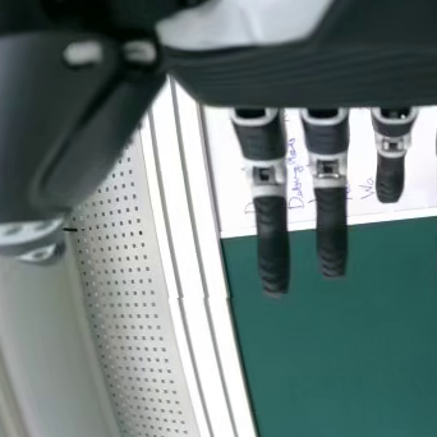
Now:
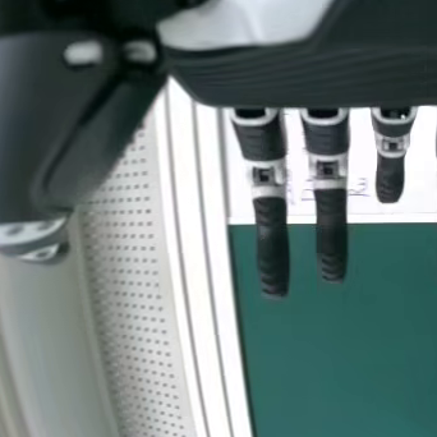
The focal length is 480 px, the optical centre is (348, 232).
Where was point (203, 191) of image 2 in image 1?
[193, 202]
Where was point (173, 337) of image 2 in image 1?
[170, 343]
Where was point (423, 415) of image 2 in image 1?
[420, 401]
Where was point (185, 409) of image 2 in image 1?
[188, 414]
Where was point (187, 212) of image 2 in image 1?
[178, 225]
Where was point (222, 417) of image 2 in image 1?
[227, 421]
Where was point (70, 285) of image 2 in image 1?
[69, 305]
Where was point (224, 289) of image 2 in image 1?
[219, 296]
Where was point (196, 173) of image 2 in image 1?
[184, 186]
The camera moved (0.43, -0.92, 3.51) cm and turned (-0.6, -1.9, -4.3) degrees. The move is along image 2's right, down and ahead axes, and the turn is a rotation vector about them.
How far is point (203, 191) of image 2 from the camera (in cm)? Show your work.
Same point in image 1: (193, 202)
Lens distortion: too large to triangulate
Depth ≈ 79.3 cm
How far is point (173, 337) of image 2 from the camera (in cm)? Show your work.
Same point in image 1: (170, 343)
Lens distortion: too large to triangulate
Depth ≈ 88.2 cm
